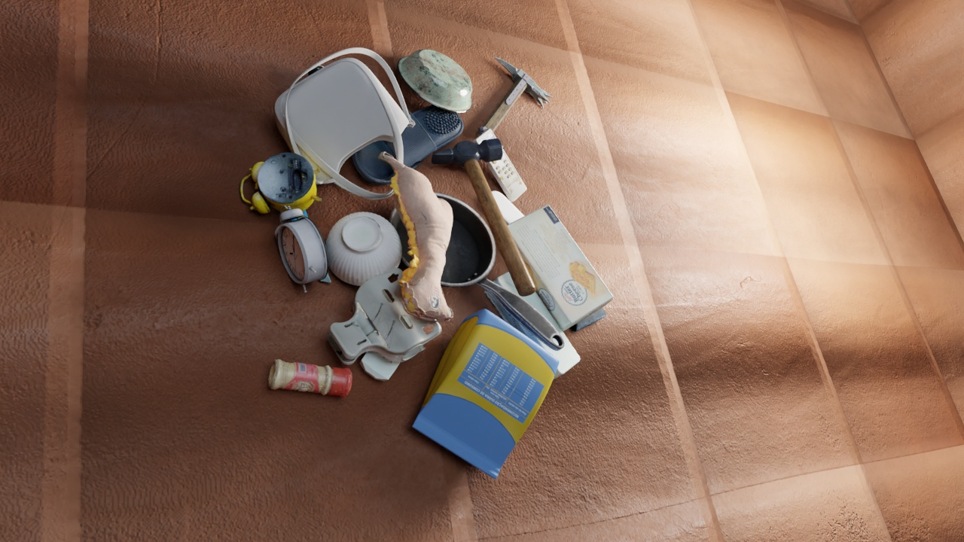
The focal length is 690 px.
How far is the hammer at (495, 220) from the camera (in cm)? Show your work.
Opposite edges: (441, 149), (535, 291)
Actual span across the line of sight ≈ 28.8 cm
Apparent span = sqrt((535 - 441)^2 + (291 - 149)^2) = 170 px
Distance = focal length * actual span / apparent span = 690 * 28.8 / 170 = 116.9 cm
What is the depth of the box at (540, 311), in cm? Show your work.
Opposite edges: (487, 277), (570, 369)
Actual span across the line of sight ≈ 21.2 cm
Apparent span = sqrt((570 - 487)^2 + (369 - 277)^2) = 124 px
Distance = focal length * actual span / apparent span = 690 * 21.2 / 124 = 118.0 cm
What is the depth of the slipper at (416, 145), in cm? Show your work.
Opposite edges: (361, 177), (453, 112)
Actual span across the line of sight ≈ 19.7 cm
Apparent span = sqrt((453 - 361)^2 + (177 - 112)^2) = 113 px
Distance = focal length * actual span / apparent span = 690 * 19.7 / 113 = 120.3 cm
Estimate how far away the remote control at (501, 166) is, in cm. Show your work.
Opposite edges: (479, 127), (521, 196)
Actual span across the line of sight ≈ 15.0 cm
Apparent span = sqrt((521 - 479)^2 + (196 - 127)^2) = 81 px
Distance = focal length * actual span / apparent span = 690 * 15.0 / 81 = 127.8 cm
